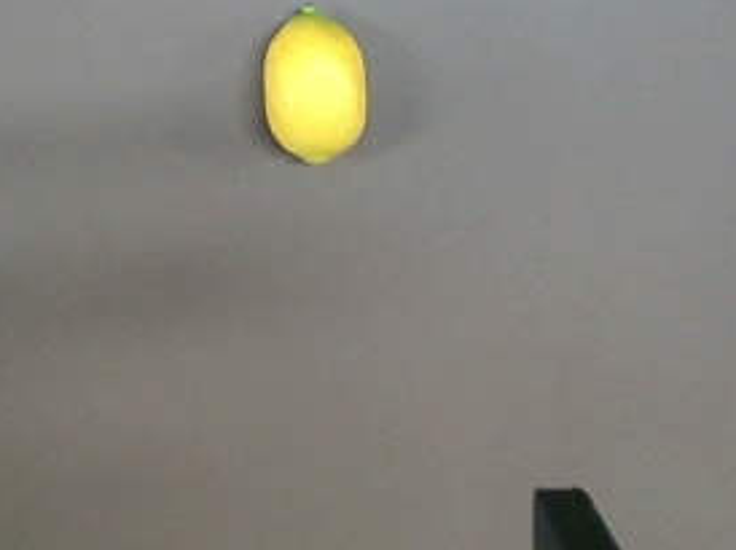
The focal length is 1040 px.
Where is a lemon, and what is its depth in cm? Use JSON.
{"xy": [312, 63], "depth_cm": 58.5}
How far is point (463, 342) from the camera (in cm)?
66.9
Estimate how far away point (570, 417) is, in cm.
67.5
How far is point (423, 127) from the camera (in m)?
0.648
